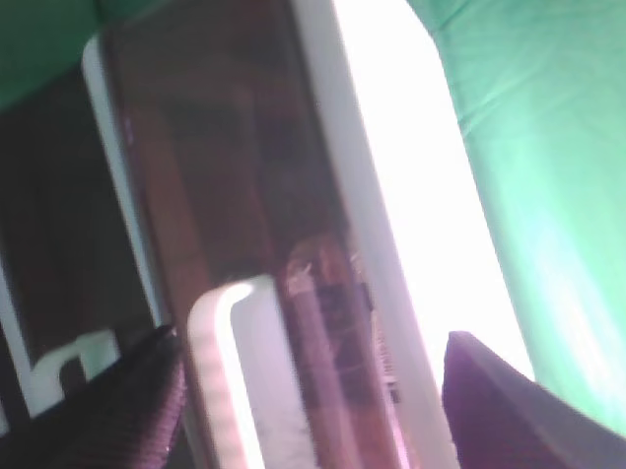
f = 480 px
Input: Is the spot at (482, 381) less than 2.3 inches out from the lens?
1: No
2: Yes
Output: 1
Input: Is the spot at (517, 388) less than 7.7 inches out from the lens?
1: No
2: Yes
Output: 2
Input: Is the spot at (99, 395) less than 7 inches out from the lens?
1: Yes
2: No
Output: 1
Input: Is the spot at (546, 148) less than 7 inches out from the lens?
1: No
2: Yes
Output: 1
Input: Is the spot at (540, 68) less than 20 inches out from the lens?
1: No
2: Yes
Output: 2
